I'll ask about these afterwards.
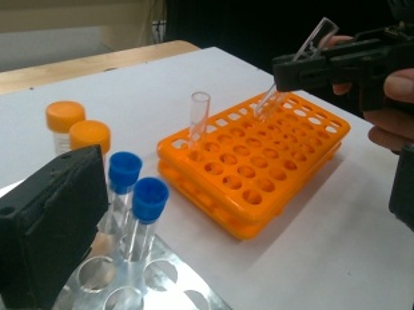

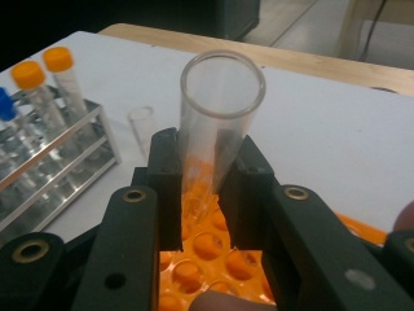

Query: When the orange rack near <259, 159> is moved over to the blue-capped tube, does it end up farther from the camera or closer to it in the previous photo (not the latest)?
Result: Closer
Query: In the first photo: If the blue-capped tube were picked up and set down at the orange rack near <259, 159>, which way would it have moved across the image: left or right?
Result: Right
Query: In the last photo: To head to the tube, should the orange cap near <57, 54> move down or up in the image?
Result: Down
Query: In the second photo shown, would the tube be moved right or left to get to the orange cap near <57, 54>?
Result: Left
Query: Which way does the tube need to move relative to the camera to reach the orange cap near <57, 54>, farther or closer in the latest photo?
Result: Farther
